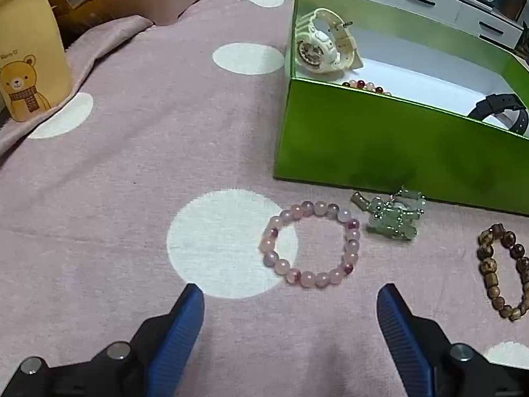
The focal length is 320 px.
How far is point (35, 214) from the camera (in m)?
0.156
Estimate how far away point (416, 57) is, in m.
0.321
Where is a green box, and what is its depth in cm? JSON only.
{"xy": [340, 136], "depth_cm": 17.4}
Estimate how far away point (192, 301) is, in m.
0.107
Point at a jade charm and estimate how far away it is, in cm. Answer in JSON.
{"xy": [394, 214], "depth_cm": 19.1}
